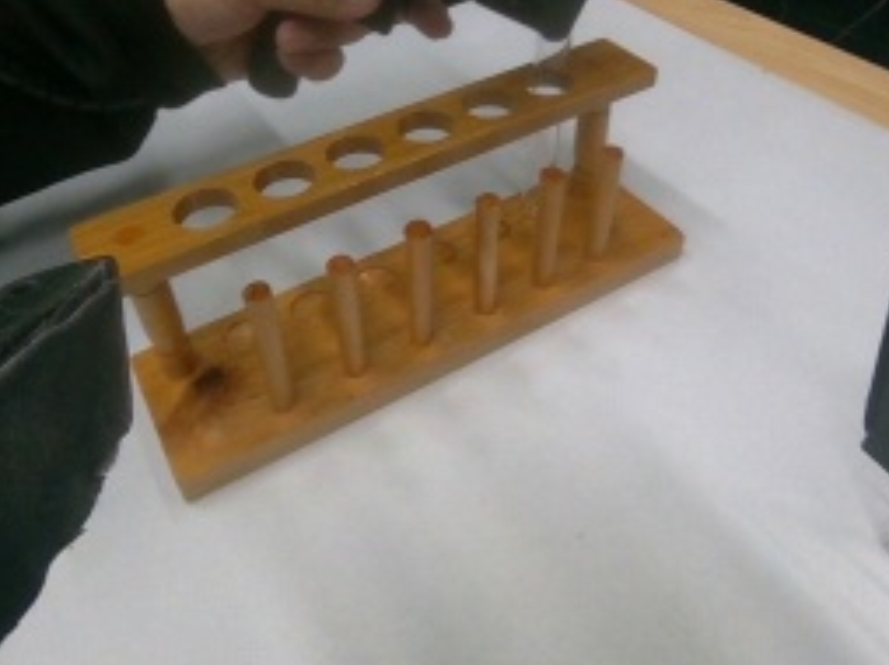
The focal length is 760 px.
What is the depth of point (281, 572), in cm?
25.2
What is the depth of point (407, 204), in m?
0.40
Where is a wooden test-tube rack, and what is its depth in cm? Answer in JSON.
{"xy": [264, 376], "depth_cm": 27.1}
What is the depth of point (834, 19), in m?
1.44
